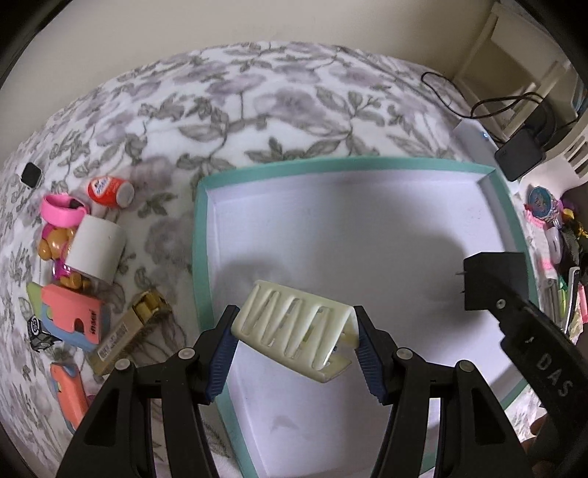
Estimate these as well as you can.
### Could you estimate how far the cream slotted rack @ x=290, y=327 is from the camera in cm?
Approx. 9.0 cm

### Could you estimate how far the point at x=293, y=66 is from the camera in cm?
Approx. 22.1 cm

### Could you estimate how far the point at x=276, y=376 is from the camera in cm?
Approx. 12.5 cm

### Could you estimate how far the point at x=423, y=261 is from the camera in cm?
Approx. 15.4 cm

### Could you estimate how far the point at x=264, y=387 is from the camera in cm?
Approx. 12.2 cm

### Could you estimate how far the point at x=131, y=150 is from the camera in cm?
Approx. 16.5 cm

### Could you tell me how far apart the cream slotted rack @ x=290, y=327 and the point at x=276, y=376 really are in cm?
Approx. 5.8 cm

